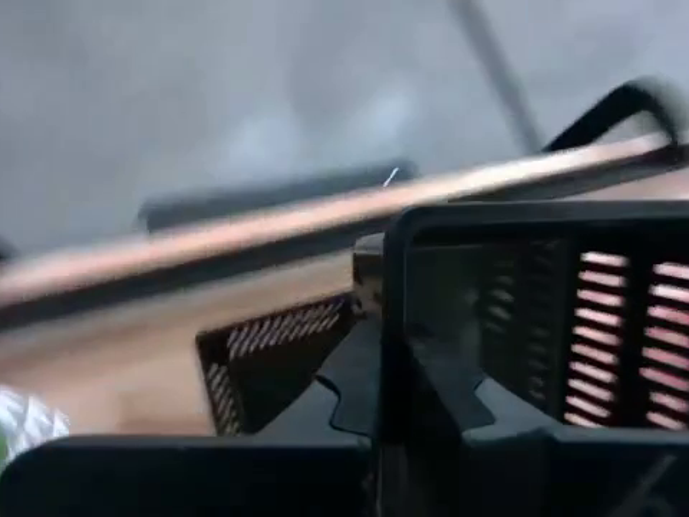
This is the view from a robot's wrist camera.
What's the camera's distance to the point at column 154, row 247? 0.329 m.
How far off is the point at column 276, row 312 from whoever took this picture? 0.324 m.
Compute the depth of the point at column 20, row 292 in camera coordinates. 0.296 m.
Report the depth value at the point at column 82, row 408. 0.288 m.
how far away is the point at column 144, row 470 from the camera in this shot 0.033 m.
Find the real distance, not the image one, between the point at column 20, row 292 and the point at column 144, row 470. 0.326 m.
